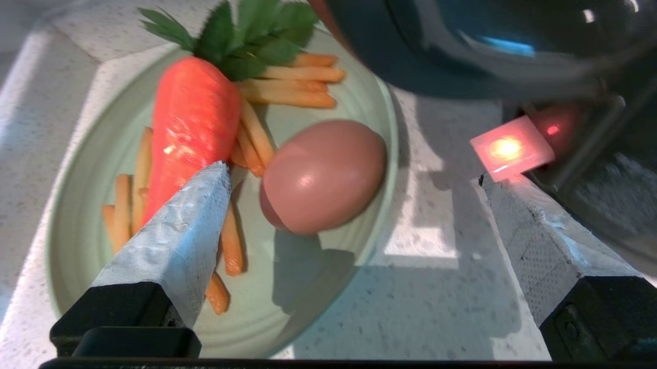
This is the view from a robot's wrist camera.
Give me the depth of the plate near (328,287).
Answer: 5.7 inches.
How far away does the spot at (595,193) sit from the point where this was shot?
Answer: 4.1 inches.
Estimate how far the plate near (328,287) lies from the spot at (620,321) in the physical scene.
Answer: 4.0 inches.
